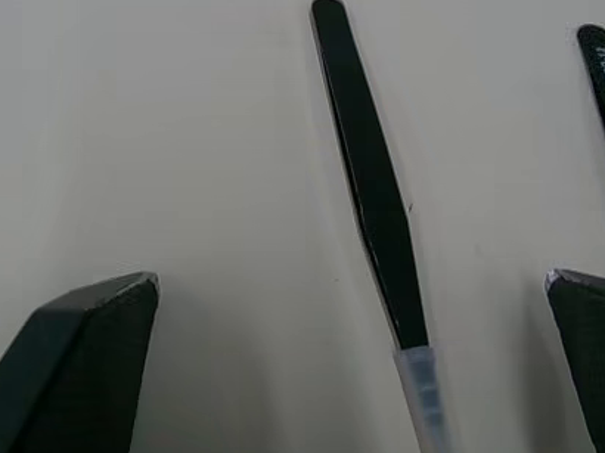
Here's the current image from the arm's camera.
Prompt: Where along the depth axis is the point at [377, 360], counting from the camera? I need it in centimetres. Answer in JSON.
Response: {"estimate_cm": 10.2}

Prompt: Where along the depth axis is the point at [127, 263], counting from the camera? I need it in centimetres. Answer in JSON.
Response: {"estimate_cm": 10.8}

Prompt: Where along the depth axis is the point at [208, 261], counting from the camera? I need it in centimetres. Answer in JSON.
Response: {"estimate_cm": 11.0}

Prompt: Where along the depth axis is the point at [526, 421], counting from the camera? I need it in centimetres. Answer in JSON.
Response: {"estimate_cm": 9.7}

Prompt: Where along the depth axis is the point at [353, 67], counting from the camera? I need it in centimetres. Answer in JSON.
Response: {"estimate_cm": 13.4}

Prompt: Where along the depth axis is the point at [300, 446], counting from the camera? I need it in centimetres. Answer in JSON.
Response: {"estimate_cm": 9.4}

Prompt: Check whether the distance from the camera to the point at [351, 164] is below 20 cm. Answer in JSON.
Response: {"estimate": true}

